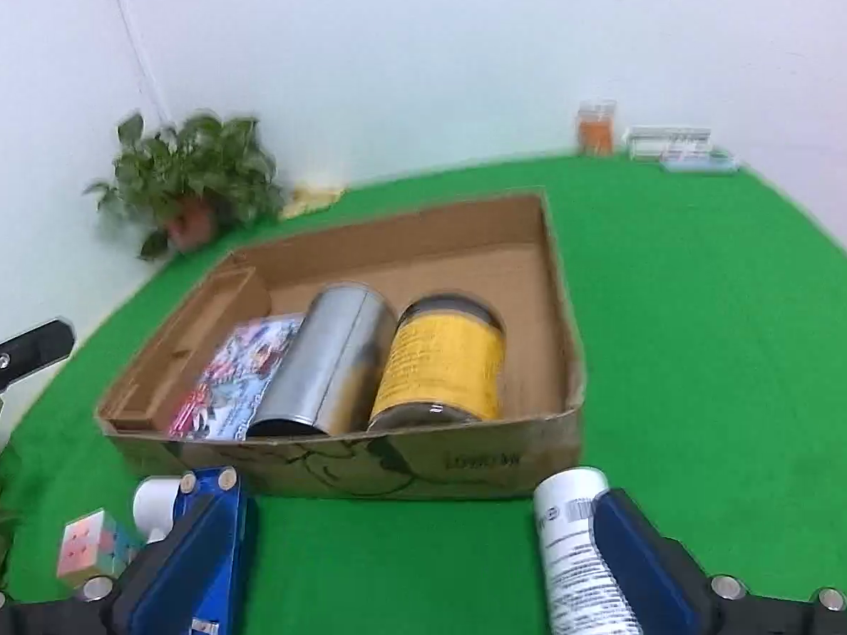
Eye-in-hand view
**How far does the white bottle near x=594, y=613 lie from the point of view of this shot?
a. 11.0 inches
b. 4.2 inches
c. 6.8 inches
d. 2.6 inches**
c.

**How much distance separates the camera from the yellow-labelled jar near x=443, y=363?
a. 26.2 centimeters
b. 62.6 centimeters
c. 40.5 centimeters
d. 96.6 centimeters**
a.

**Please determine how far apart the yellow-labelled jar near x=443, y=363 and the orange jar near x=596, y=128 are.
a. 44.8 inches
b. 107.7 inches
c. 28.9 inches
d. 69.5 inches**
c.

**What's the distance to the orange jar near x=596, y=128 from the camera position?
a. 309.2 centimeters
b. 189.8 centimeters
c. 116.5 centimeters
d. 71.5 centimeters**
d.

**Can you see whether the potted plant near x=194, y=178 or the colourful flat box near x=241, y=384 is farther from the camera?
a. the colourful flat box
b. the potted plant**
b.

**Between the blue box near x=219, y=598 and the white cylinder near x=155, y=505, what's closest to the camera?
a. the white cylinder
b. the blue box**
b.

